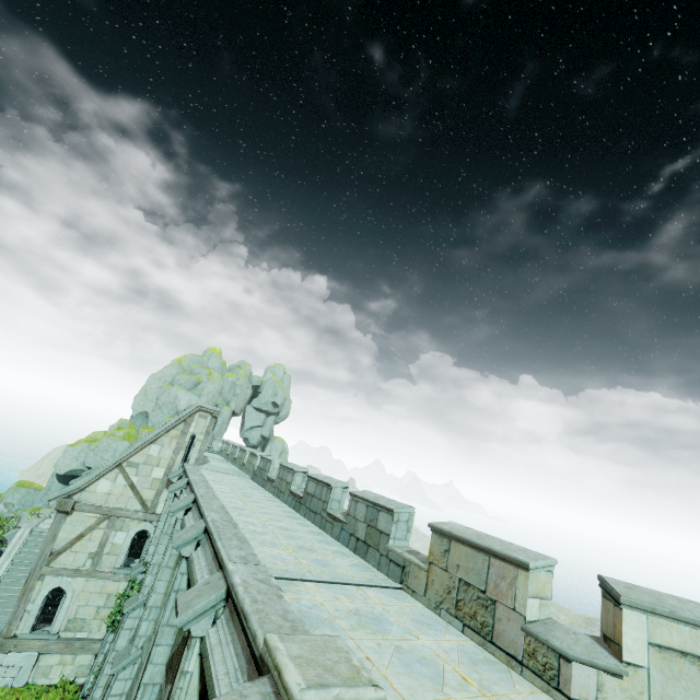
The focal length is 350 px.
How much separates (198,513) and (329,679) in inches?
360

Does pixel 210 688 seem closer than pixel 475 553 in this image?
Yes

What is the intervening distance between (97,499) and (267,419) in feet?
119

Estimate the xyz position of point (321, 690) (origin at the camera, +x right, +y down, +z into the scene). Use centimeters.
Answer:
(-25, 289, 297)

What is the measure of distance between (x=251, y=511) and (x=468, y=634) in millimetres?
7625

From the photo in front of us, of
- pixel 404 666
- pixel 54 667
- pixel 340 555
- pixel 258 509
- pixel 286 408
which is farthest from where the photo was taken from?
pixel 286 408

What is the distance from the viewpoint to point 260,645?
3.89 metres

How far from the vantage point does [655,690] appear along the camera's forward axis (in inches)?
173

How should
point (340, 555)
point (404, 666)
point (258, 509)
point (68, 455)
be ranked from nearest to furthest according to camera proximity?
point (404, 666) → point (340, 555) → point (258, 509) → point (68, 455)

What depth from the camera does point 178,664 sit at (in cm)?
574

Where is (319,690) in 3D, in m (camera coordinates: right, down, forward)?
(-0.26, 2.89, 2.97)

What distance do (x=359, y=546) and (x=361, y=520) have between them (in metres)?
0.63

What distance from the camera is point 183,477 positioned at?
59.6ft

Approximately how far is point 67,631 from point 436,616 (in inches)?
759

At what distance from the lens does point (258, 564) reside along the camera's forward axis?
6270 mm

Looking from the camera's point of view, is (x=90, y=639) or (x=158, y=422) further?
(x=158, y=422)

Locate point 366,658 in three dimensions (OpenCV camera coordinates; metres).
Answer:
(0.21, 3.89, 4.41)

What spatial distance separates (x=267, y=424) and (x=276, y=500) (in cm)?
3997

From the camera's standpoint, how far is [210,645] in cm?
521

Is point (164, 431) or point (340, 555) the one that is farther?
point (164, 431)

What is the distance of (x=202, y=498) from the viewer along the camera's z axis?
10.9 meters

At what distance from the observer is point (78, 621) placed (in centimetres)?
1633

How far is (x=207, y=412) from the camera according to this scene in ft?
66.8
